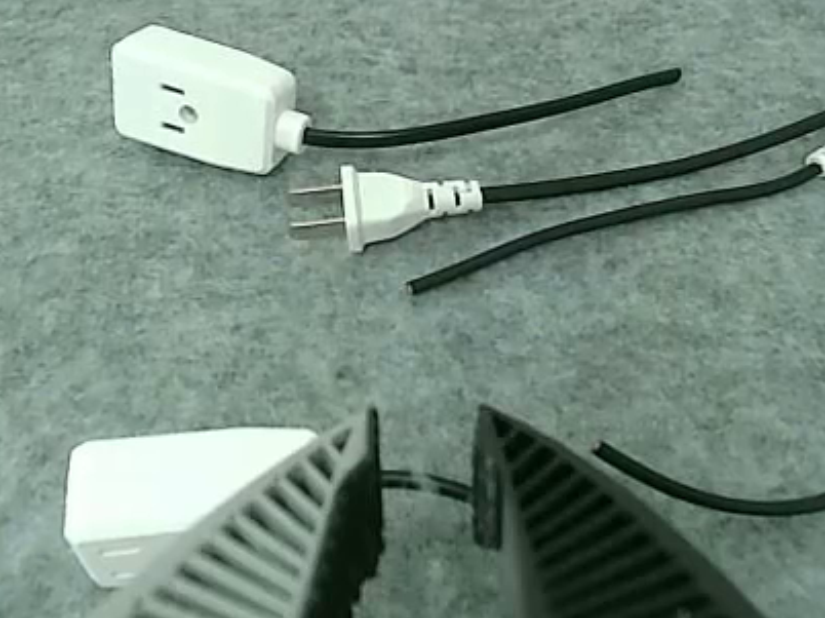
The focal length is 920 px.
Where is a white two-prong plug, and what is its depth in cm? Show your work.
Pixel: (382, 206)
Opposite edges: (380, 240), (389, 173)
Apparent size = sqrt((389 - 380)^2 + (240 - 173)^2) = 68 px
True size: about 1.9 cm
Distance = focal length * true size / apparent size = 920 * 1.9 / 68 = 25.7 cm
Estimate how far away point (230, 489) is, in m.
0.182
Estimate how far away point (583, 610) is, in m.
0.090
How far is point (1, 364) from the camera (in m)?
0.231
